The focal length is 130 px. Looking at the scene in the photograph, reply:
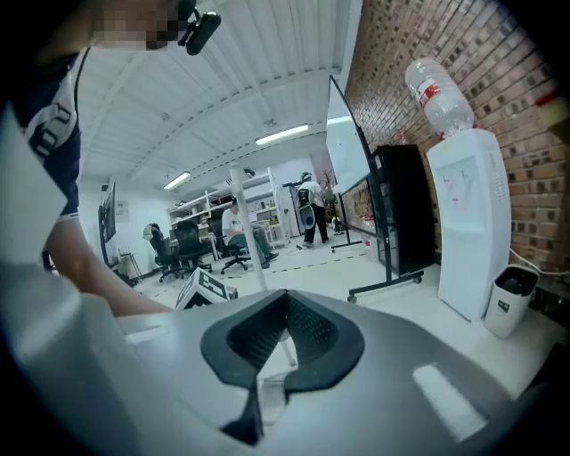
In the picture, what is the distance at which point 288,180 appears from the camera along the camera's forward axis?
372.1 cm

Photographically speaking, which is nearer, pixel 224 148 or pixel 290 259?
pixel 290 259

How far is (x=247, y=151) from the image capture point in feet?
10.81

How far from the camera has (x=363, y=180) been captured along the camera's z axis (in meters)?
0.88

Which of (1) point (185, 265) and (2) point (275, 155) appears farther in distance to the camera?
(2) point (275, 155)

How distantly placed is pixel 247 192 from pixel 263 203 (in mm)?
946

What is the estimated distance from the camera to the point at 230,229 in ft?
6.48

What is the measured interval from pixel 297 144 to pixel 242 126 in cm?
151.9

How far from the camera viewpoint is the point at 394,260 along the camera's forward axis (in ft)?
2.96

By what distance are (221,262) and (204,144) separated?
2.84m

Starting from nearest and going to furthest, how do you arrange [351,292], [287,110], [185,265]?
[351,292] → [287,110] → [185,265]

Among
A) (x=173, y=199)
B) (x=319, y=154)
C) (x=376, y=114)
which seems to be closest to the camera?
(x=376, y=114)

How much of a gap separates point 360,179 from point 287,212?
3.45 m

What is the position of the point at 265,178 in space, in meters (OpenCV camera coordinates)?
(-0.537, -1.196, 3.193)

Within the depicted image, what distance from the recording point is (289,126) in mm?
2802

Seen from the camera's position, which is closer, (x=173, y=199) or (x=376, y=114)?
(x=376, y=114)

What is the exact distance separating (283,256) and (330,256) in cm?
88.9

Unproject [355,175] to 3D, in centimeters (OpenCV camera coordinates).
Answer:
(56.6, -42.3, 100.6)

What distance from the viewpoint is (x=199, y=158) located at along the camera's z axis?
10.026 feet

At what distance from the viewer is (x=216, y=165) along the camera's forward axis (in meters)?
3.46

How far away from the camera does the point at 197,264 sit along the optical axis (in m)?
2.25

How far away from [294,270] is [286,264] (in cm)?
27.3

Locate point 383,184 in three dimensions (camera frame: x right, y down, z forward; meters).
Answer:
(0.738, -0.324, 0.883)
